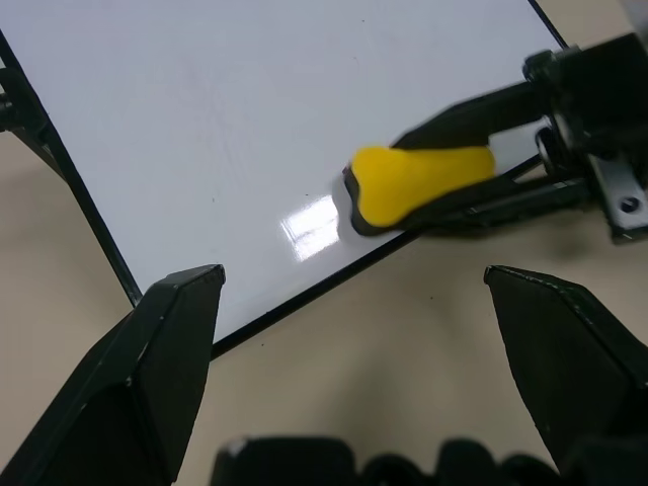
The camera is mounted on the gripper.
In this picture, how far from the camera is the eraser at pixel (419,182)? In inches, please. 6.8
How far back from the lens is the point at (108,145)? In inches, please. 6.4
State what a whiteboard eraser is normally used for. It is used to wipe dry marker off a whiteboard.
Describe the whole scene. A white board with a thin black edge lies at an angle on a beige surface. A black robotic gripper on the right holds a yellow and black eraser against the board. Dark gripper fingers frame the lower left and right of the view, and another dark mechanical part shows at the left edge.
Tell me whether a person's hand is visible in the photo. No, none is visible.
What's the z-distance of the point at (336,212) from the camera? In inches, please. 6.9
